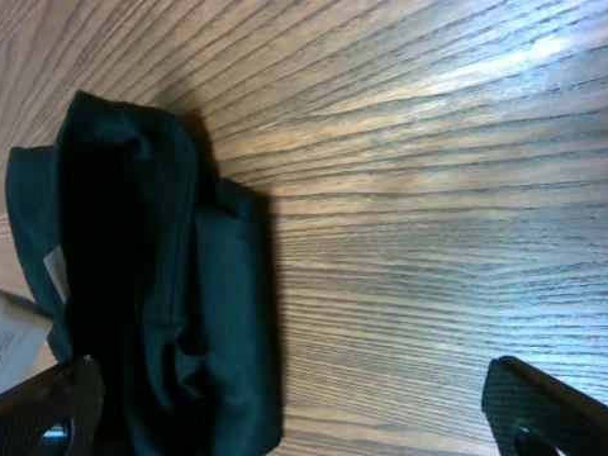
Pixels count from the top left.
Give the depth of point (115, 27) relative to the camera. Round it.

In this image, the depth of point (115, 27) is roughly 23 cm.

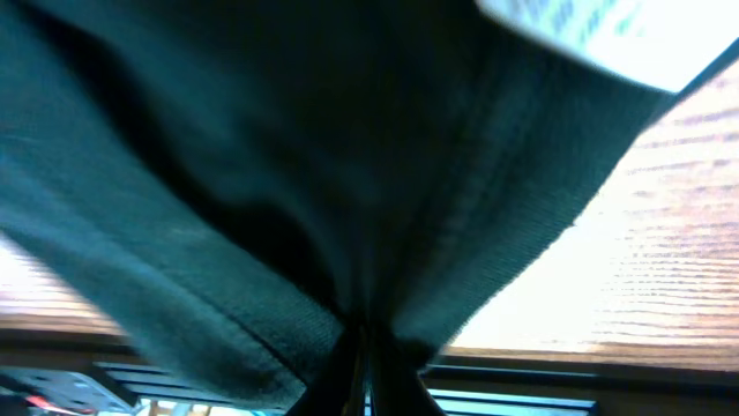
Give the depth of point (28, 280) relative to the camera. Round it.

In this image, the depth of point (28, 280) is roughly 23 cm.

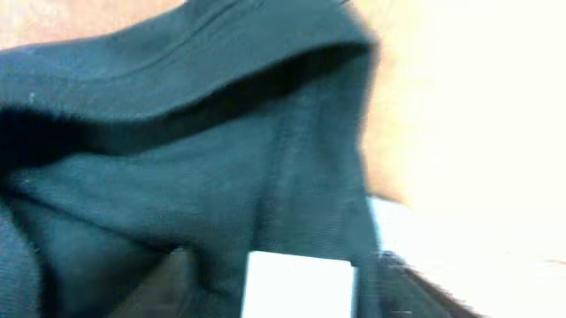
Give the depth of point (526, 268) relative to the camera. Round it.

In this image, the depth of point (526, 268) is roughly 25 cm.

